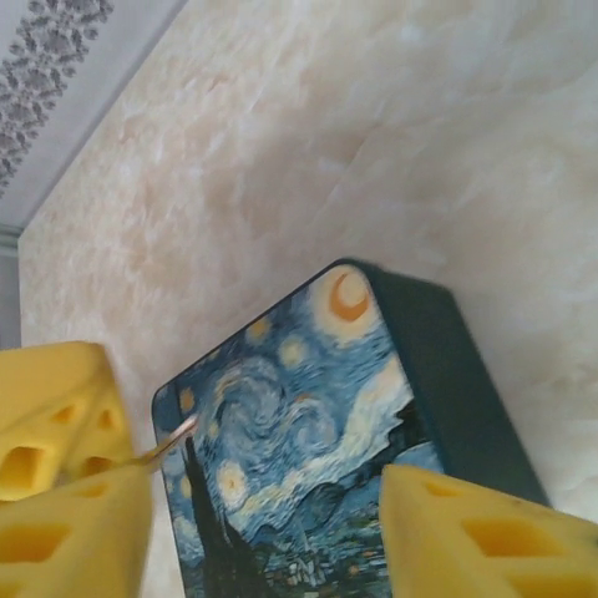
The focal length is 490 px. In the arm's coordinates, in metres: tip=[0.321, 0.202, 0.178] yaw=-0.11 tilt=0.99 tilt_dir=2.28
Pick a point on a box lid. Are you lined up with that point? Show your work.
Box lid: at (314, 436)
Going straight down, the gripper lands at: (563, 429)
Error right in the picture ~ -0.071 m
Error up in the picture ~ -0.002 m
Picture right, in the arm's axes = (cos(yaw), sin(yaw)) = (cos(-0.11), sin(-0.11)) = (0.994, -0.110)
Picture up, in the arm's axes = (-sin(yaw), cos(yaw)) = (0.110, 0.994)
Move = error right * picture right + error up * picture up = -0.071 * (0.994, -0.110) + (-0.002) * (0.110, 0.994) = (-0.071, 0.006) m
Target = tip + move = (0.321, 0.202) + (-0.071, 0.006) = (0.250, 0.208) m
Distance to move = sqrt((-0.071)**2 + 0.006**2) = 0.071 m
Lined up (within 0.02 m)? 0.071 >= 0.02, so no
